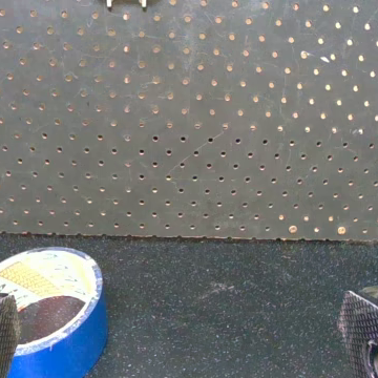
Q1. How far must I translate sideways so my jaws align with the pegboard @ (267, 137)? (in centimetres)
A1. right by 7.6

Q2. how far away is the pegboard @ (267, 137) from the camera in this shot
(in centimetres) Leave out the unit.
A2. 31.7

